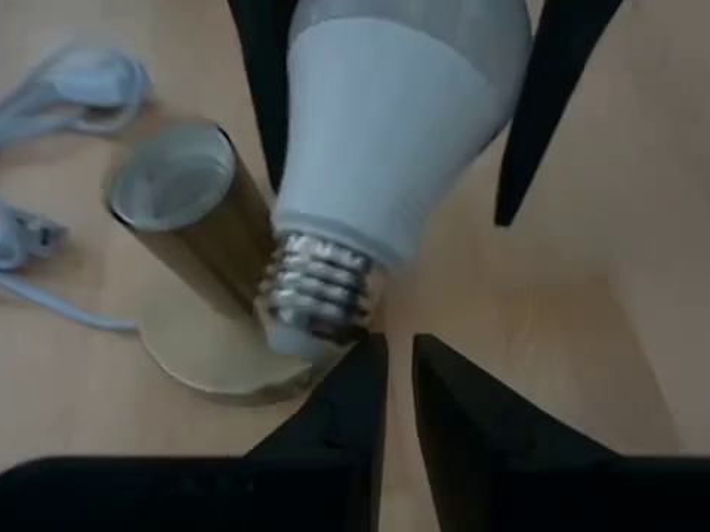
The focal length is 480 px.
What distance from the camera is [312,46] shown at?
4.03 inches

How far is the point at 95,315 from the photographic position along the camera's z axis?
0.216 meters

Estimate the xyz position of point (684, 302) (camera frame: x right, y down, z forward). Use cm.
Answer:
(11.9, 1.3, 17.2)

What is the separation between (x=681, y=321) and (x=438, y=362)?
0.426 ft

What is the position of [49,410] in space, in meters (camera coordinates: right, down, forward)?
(-0.128, 0.061, 0.198)

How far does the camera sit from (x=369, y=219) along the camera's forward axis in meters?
0.100

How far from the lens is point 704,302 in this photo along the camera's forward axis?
0.561 feet

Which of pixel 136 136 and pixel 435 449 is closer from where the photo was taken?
pixel 435 449

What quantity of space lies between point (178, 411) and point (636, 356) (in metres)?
0.171

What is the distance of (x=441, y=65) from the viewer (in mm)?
96

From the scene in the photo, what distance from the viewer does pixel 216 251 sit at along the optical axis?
14.9 cm

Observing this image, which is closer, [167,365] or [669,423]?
[669,423]

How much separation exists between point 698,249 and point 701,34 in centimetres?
12.4

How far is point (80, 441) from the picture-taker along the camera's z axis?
0.617 feet

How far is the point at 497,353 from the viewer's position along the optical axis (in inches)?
6.92

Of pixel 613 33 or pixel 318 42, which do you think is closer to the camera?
pixel 318 42

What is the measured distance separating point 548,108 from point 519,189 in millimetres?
19

